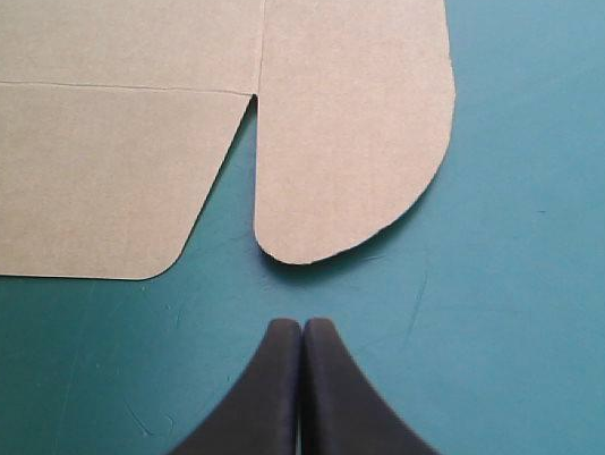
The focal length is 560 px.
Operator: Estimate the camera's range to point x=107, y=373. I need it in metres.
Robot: about 0.208 metres
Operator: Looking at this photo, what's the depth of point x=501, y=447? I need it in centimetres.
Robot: about 20.9 centimetres
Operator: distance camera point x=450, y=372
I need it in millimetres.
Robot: about 218 millimetres
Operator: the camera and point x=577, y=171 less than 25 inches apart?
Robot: yes
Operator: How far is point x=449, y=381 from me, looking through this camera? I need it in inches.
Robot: about 8.5 inches
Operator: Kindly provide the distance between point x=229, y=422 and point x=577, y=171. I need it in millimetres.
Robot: about 224 millimetres
